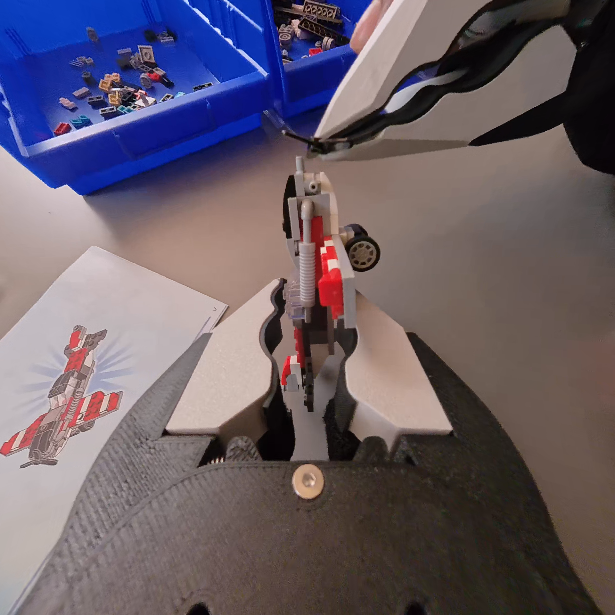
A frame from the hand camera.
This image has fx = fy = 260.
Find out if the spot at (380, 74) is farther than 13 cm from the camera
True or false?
false
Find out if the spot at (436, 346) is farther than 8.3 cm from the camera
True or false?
true
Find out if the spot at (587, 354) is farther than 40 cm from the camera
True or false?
false
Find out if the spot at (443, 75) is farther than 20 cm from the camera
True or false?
false
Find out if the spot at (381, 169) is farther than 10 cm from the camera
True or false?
true
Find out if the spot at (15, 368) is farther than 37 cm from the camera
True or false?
false
